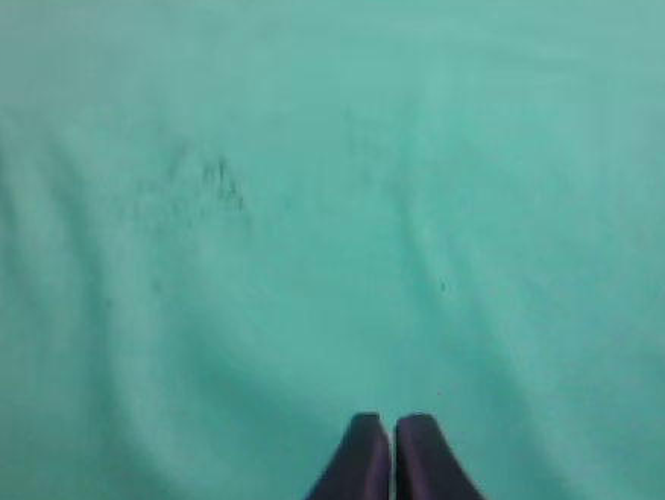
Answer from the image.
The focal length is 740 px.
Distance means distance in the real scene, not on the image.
Input: Distance from point (x=151, y=14) to point (x=392, y=316)? No need to be exact.
Output: 0.20 m.
Input: Looking from the camera, how much further away is point (x=161, y=129) than point (x=239, y=397)? No need to be exact.
Output: 0.06 m.
Input: If you measured straight from point (x=239, y=397) to point (x=351, y=108) with a ruler, what would you get? No need to be exact.
Output: 0.15 m.
Input: What depth would a depth sensor at the camera report for point (x=392, y=316)? No need to be exact.
Output: 0.31 m.
Input: Pick the farther one: point (x=72, y=473) or point (x=11, y=237).
Output: Point (x=11, y=237).
Input: Estimate the distance that separates point (x=72, y=473) and point (x=11, y=237). No need to be exact.
Output: 0.11 m.
Input: I'd like the distance from the camera to point (x=351, y=108). No need to be exact.
Output: 0.36 m.
Input: Estimate how far from the lens point (x=151, y=14) is. No need to be exact.
Output: 0.39 m.
